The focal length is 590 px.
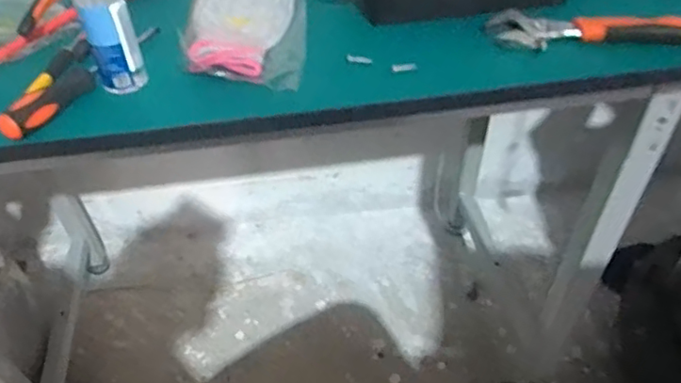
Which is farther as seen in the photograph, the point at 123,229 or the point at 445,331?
the point at 123,229

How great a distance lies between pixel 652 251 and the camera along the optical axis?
3.795 ft

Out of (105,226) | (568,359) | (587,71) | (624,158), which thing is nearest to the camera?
(587,71)

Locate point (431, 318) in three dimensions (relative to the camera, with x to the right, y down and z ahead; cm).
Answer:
(18.2, 25.9, 119.4)

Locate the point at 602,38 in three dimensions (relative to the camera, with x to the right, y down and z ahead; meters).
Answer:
(0.218, -0.127, 0.525)

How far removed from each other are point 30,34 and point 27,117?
5.79 inches

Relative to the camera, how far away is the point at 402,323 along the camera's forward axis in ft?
3.901

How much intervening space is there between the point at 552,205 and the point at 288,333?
700mm

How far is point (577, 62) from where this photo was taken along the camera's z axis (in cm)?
51.5

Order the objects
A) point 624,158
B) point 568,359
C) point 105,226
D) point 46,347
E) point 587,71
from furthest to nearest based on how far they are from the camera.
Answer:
point 105,226 → point 568,359 → point 46,347 → point 624,158 → point 587,71

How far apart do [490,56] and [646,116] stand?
0.649 ft

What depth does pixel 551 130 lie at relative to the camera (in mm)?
1398

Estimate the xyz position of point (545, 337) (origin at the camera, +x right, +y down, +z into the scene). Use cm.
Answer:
(29.0, 21.0, 85.0)

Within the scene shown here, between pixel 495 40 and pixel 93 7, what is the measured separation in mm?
335

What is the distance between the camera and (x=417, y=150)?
1301mm

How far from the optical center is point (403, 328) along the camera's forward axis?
1.179 metres

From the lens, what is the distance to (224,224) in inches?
53.50

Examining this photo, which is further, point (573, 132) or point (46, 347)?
point (573, 132)

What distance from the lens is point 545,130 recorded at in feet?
4.638

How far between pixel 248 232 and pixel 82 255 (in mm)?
364

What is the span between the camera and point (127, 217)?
131.2 centimetres

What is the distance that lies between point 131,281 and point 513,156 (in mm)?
878
